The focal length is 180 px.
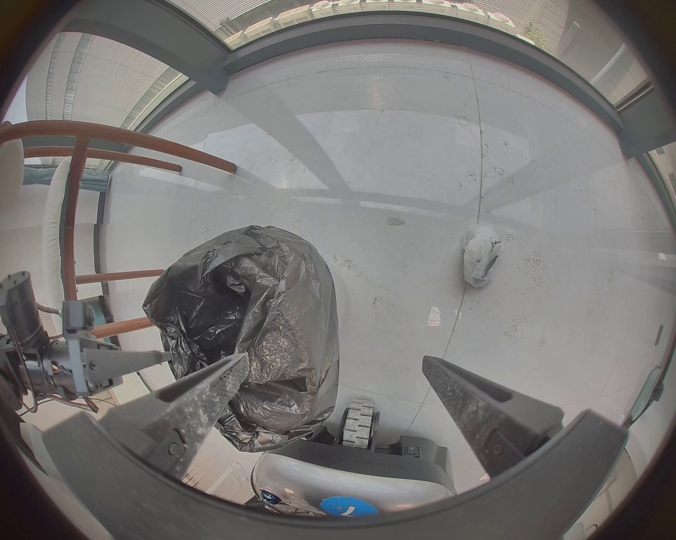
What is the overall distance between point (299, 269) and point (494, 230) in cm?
35.0

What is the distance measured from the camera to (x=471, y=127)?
0.24m

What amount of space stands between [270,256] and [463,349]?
0.40m

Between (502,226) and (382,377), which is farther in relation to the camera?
(382,377)

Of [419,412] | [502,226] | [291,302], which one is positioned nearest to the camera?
[291,302]

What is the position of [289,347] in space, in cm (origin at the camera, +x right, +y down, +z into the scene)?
(-3.6, 5.7, 12.9)

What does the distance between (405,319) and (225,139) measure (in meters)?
0.66

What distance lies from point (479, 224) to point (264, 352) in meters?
0.38

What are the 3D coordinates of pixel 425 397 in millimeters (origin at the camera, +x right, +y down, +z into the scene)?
(205, 294, 347)

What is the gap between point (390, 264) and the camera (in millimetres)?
335

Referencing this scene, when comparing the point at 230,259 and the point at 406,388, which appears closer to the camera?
the point at 230,259

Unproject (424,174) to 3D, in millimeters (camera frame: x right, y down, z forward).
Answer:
(159, -178, 291)

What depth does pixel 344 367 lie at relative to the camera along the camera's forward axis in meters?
0.39

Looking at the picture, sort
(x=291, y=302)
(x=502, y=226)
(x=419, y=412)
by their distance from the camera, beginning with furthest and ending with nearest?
(x=419, y=412) > (x=502, y=226) > (x=291, y=302)

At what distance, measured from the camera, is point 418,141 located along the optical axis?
0.28 m

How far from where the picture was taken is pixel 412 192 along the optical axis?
303 mm

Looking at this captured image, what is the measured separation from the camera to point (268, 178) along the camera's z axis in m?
0.38

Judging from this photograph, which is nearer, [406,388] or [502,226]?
[502,226]

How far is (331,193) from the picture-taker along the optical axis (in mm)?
345

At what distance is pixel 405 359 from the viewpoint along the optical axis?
0.35 meters

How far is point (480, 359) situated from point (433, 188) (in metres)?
0.36

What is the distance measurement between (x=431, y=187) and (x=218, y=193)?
516 millimetres

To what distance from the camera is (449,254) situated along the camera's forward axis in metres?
0.30
